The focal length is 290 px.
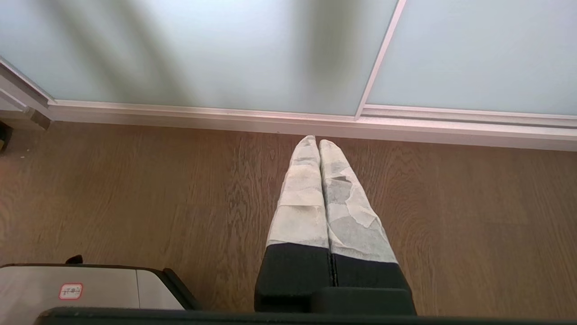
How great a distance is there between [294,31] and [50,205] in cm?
75.4

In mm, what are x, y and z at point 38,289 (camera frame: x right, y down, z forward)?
(-383, 192, 436)

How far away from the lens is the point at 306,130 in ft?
2.698

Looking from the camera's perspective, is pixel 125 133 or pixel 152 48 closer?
pixel 152 48

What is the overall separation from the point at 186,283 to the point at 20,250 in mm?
422

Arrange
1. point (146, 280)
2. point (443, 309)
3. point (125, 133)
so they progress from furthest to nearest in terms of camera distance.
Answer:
1. point (125, 133)
2. point (443, 309)
3. point (146, 280)

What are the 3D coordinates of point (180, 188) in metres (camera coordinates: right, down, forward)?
(-0.293, 0.069, 0.769)

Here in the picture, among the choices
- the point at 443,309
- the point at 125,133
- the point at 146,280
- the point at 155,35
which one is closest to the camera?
the point at 146,280

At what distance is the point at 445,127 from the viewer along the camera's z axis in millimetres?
767

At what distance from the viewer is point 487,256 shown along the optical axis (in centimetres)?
72.9

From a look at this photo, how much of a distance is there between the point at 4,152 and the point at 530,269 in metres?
1.433

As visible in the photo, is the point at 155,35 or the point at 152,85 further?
the point at 152,85

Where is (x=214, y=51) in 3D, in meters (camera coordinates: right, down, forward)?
(-0.153, -0.225, 0.586)

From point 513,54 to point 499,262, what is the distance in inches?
19.74

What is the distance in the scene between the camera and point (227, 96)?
0.721m

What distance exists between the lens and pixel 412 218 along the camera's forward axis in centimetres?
75.4

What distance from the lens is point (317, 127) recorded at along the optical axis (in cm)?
80.6

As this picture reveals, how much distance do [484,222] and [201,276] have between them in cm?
73.6

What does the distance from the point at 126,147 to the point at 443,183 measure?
885 millimetres

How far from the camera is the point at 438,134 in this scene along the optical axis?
794mm

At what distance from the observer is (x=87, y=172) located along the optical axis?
2.566ft

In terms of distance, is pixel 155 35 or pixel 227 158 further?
pixel 227 158

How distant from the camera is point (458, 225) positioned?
753mm
